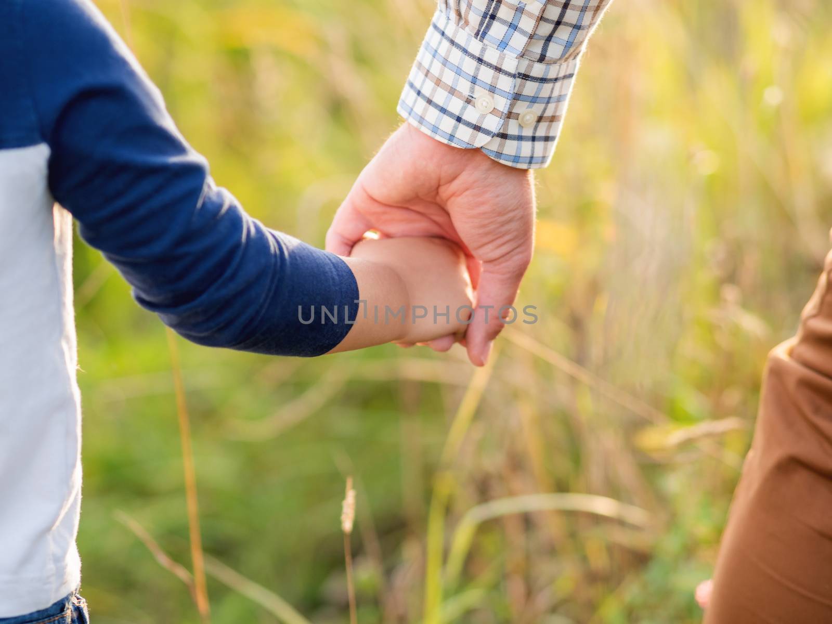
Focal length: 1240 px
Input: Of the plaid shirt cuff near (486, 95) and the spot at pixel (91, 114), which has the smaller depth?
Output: spot at pixel (91, 114)
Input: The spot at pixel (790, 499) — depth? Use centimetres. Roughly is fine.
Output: 74
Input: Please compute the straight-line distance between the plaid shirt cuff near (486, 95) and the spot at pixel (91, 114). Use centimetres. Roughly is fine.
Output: 27
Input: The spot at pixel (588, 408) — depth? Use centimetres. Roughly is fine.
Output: 115
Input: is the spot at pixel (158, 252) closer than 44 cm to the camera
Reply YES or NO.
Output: NO
